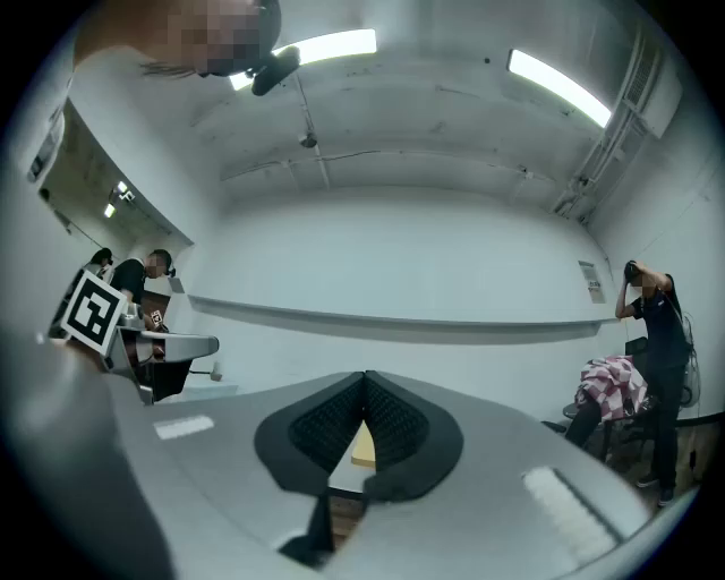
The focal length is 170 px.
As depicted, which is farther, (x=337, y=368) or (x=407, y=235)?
(x=407, y=235)

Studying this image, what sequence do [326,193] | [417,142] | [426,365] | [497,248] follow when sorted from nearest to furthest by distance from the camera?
1. [426,365]
2. [497,248]
3. [417,142]
4. [326,193]

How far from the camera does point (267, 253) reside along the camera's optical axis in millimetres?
1608

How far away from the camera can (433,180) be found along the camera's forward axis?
172.8cm

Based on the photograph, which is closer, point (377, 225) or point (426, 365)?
point (426, 365)

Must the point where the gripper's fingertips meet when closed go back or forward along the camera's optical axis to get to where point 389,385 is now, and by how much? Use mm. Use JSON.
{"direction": "back", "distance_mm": 19}

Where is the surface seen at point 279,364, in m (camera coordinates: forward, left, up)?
(1.268, 0.713, -0.644)

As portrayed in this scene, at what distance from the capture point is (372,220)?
1.645m

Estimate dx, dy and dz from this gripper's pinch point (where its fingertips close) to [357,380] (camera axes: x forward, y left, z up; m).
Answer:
(-0.010, -0.002, -0.004)

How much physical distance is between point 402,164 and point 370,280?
1368 millimetres

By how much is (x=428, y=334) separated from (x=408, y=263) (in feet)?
1.970

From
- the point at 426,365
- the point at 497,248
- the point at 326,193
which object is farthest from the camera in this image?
the point at 326,193

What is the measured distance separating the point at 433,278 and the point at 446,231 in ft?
1.806

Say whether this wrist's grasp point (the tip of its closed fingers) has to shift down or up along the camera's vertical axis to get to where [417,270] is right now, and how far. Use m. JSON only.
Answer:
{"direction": "up", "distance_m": 0.189}

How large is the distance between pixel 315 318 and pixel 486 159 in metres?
2.325

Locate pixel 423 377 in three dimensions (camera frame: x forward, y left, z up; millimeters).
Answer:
(1141, -429, -671)

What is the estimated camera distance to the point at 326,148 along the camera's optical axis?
155.7 cm

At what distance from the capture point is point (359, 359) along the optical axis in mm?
1246

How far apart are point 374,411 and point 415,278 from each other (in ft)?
4.262

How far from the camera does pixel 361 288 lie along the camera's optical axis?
1.328 meters

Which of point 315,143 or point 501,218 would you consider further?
point 501,218

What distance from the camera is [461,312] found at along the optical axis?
3.814 feet

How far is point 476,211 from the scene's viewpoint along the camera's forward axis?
5.235 ft

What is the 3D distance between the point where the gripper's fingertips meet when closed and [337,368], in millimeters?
1277

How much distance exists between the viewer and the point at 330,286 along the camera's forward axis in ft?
4.475

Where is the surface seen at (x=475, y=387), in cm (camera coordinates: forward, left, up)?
(105.3, -83.5, -76.6)

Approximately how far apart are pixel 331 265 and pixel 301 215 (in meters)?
0.831
